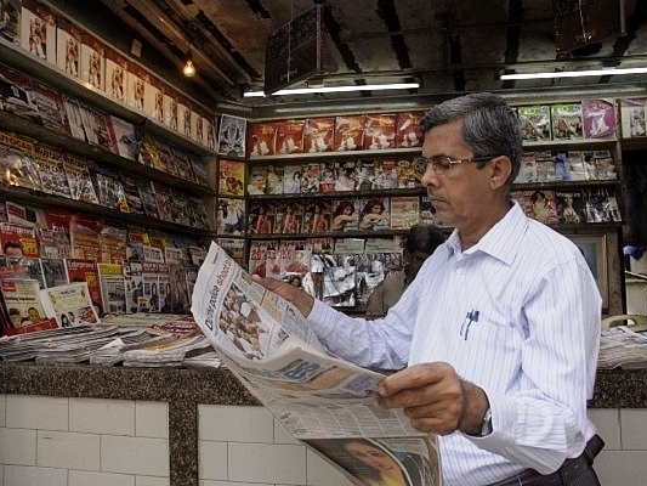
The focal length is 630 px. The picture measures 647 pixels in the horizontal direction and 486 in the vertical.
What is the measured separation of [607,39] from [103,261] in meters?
2.89

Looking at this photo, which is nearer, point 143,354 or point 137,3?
point 143,354

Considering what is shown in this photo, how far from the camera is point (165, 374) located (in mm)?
1700

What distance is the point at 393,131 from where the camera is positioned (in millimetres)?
5117

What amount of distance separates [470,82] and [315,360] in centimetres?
479

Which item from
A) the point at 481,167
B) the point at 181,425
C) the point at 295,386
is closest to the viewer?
the point at 295,386

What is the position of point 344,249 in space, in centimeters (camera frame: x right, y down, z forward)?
(17, 5, 518)

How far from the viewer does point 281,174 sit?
5328mm

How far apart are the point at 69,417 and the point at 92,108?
2.24 m

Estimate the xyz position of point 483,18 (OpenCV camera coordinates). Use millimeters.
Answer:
(1038, -1451, 4107)

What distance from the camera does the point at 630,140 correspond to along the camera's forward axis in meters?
4.92

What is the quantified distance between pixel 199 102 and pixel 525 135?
8.34 ft

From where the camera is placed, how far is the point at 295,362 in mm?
691

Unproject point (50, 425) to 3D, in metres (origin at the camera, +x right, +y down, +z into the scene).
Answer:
(-0.77, 0.52, 1.78)

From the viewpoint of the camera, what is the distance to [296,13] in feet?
13.1

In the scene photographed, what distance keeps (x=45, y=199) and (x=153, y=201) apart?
1166 mm

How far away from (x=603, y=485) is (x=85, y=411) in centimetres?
136

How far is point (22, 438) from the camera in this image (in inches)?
70.8

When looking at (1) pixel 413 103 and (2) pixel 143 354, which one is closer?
(2) pixel 143 354

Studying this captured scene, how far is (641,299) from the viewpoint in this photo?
6.00 m

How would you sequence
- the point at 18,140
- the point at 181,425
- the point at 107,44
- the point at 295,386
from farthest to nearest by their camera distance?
the point at 107,44
the point at 18,140
the point at 181,425
the point at 295,386

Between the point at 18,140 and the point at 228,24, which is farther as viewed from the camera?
the point at 228,24

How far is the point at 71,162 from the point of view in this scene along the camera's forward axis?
336 cm
